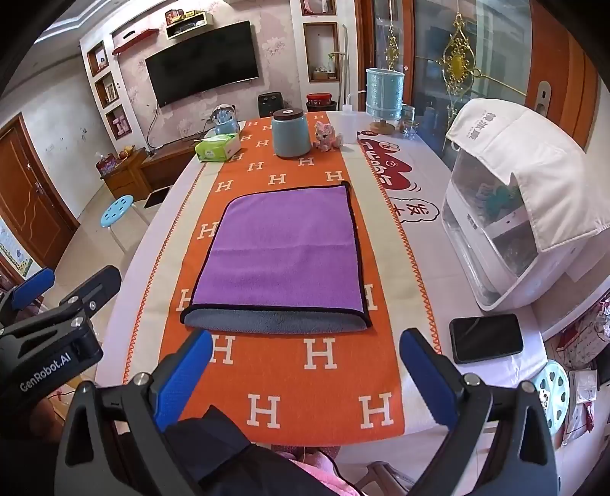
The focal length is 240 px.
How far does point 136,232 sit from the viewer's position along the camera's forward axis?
172.9cm

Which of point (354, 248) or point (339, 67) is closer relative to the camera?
point (354, 248)

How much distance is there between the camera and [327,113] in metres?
0.918

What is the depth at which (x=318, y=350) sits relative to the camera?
1.026 ft

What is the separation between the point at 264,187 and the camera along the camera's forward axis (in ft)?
1.856

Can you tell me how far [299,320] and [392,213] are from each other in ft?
1.002

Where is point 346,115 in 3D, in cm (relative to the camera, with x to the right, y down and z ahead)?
(12.7, -45.7, 61.8)

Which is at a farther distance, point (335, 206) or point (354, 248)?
point (335, 206)

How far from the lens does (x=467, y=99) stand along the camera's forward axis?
1.378ft

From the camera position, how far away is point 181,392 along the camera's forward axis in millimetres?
76

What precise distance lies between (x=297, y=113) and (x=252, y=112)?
6.028 feet

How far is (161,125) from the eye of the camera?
74.15 inches

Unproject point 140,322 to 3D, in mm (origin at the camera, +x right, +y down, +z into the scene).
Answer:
(-317, 116, 354)

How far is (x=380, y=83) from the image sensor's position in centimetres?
57.9

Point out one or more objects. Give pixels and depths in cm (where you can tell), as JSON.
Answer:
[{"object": "black phone", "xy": [486, 338], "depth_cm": 27.7}, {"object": "teal jar", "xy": [292, 132], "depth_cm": 58.0}, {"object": "white appliance", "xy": [507, 214]}]

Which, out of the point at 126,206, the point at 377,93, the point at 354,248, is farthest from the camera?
the point at 126,206

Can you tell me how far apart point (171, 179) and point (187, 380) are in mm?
2593

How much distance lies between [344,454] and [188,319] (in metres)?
0.858
